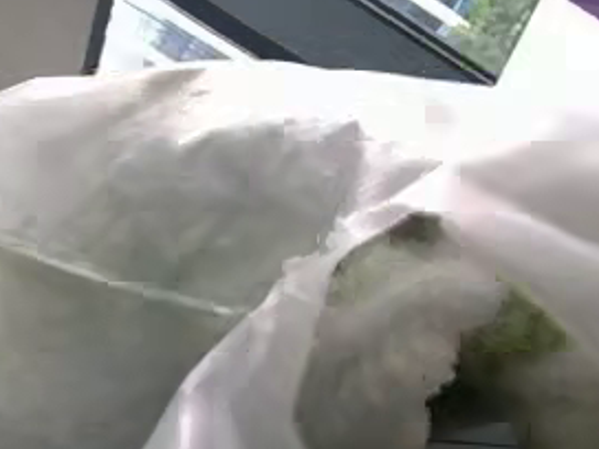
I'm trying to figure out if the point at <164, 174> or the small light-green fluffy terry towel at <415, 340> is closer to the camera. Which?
Going with the small light-green fluffy terry towel at <415, 340>.
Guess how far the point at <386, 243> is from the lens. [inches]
Around 3.2 inches.
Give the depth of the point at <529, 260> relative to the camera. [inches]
About 3.4 inches.
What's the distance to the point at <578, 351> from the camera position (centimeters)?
Roughly 8.7 centimeters.
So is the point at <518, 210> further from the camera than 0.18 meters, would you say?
no
